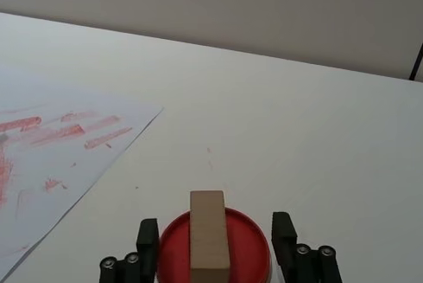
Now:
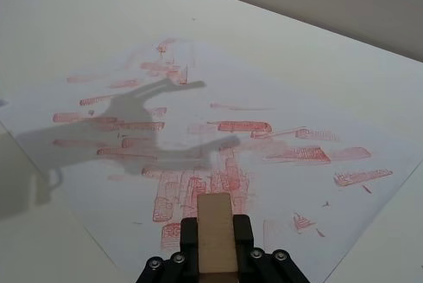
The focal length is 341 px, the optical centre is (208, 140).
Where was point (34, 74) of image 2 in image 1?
out of view
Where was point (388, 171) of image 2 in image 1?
[129, 128]
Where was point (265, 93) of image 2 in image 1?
[40, 93]
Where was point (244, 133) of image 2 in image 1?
[15, 130]
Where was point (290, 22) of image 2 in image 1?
[76, 29]
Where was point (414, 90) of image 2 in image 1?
[165, 63]
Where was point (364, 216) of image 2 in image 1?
[103, 165]
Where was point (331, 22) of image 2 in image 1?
[108, 22]
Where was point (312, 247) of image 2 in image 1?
[56, 198]
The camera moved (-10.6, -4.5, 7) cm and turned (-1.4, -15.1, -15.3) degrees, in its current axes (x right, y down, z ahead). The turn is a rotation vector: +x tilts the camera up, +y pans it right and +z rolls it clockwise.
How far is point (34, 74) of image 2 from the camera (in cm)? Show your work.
Same point in image 1: out of view, so can't triangulate
Depth by eye: about 32.9 cm
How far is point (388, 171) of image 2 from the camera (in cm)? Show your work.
Same point in image 1: (129, 128)
Lens distortion: small
Without the rotation = (129, 128) rotated by (1.4, 15.1, 15.3) degrees = (226, 112)
Disparity in x = 226 - 388 = -162 px
Pixels from centre = 226 - 208 = 18 px
Depth = (focal length * move right - pixels from centre * move ahead) / disparity = (341 * (-10.6) - 18 * 7) / (-162) = (-3614.6 - 126) / (-162) = -3740.6 / (-162) = 23.1 cm
